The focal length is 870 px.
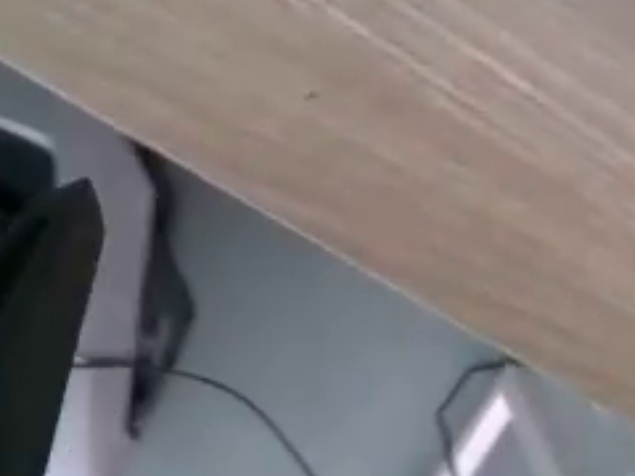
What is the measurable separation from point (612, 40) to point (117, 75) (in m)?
0.160

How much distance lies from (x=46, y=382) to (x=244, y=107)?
190mm

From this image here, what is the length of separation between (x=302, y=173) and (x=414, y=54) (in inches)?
2.10

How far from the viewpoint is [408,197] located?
0.291 meters

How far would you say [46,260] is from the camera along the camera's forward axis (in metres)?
0.105

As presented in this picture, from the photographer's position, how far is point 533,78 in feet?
0.921

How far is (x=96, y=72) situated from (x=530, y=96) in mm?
140

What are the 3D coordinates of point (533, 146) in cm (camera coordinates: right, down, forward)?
(7.3, -3.1, 28.7)

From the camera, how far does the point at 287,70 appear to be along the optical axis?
11.02 inches

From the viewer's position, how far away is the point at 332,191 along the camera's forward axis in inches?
11.46

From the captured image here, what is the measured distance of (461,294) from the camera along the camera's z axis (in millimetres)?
298

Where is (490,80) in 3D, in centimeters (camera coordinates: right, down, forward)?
(5.7, -5.2, 28.1)

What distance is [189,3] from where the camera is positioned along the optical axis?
0.897ft

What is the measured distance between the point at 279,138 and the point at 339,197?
0.092 ft

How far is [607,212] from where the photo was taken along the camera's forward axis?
29.3cm

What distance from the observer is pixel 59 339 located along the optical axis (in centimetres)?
10.8

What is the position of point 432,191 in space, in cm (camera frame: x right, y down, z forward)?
(3.9, -1.6, 29.1)
